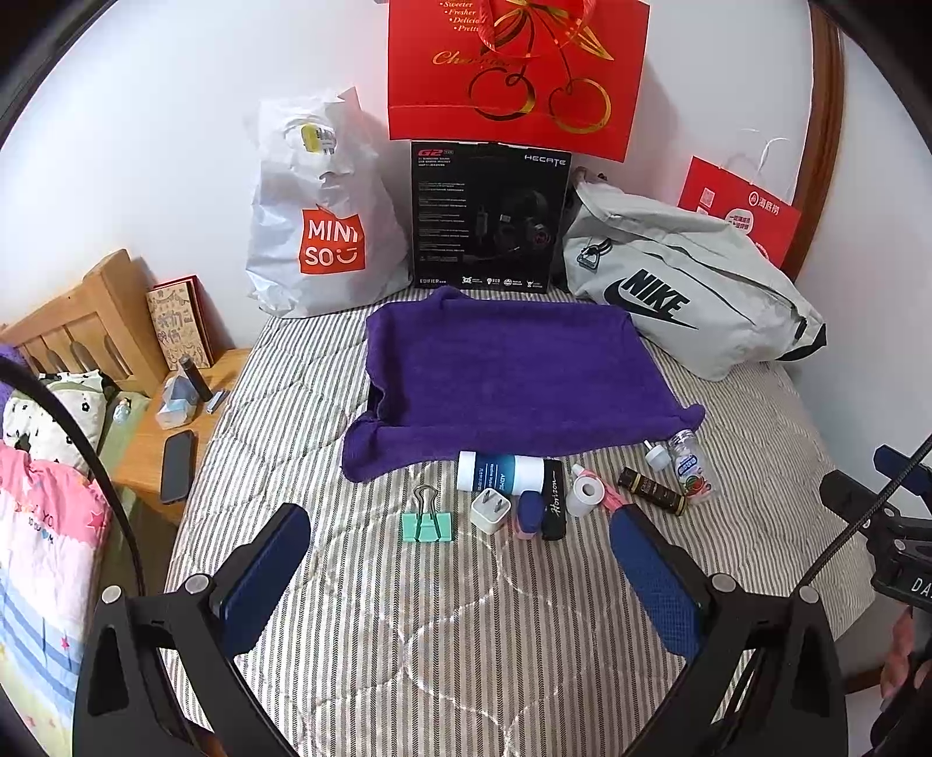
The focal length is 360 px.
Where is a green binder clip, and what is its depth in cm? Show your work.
Position in the image: (419, 527)
Edge pixels: (402, 513), (451, 513)
Span in the image = 451 − 402 = 49 px
Physical span ≈ 4.2 cm
Depth = focal length × physical span / span in the image = 360 × 4.2 / 49 = 30.9 cm
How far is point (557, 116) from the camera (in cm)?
32.2
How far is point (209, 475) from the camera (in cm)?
31.6
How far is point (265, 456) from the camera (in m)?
0.34
